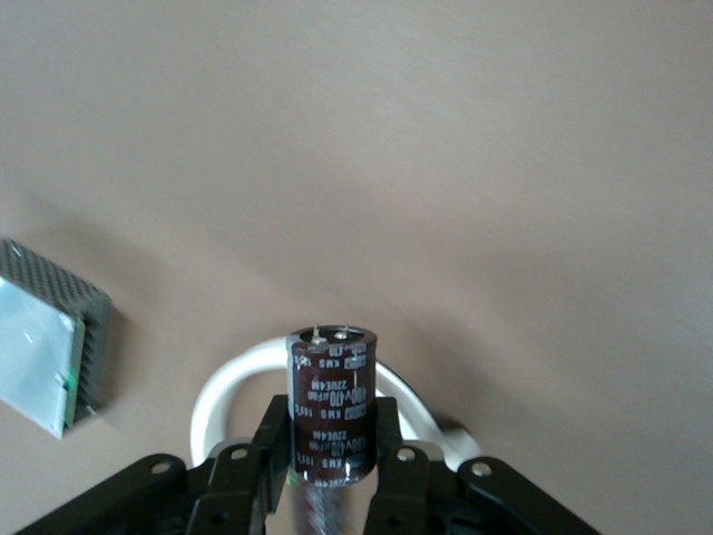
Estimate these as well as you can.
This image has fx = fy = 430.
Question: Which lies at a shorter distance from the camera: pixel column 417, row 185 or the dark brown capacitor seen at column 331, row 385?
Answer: The dark brown capacitor seen at column 331, row 385.

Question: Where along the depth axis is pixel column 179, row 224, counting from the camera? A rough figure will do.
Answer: ~27cm.

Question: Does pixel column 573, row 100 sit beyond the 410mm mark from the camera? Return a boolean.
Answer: False

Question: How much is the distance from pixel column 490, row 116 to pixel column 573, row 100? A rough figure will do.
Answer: ~4cm.

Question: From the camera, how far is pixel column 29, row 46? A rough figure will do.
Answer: ~28cm.

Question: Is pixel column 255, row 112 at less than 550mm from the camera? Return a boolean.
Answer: True

